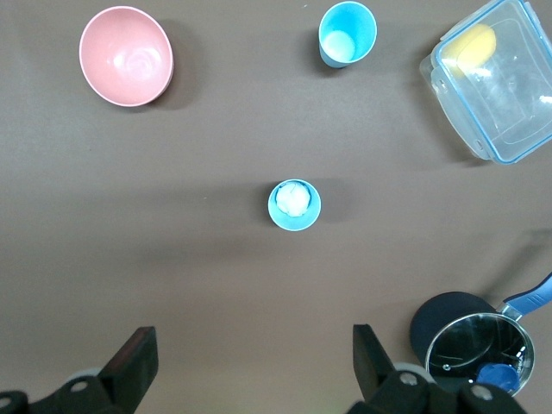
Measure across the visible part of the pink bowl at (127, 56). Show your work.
True span: about 13.5 cm
Edge pixels: (78, 56), (172, 56)
Span in pixels = 172 - 78 = 94 px
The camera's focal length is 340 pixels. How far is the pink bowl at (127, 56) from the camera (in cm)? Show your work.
Distance from the camera = focal length * true span / span in pixels = 340 * 13.5 / 94 = 48.8 cm
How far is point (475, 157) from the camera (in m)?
0.544
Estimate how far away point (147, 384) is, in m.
0.137
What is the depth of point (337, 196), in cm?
56.1
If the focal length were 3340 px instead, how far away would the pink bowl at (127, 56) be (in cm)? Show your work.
Distance from the camera = focal length * true span / span in pixels = 3340 * 13.5 / 94 = 479.7 cm
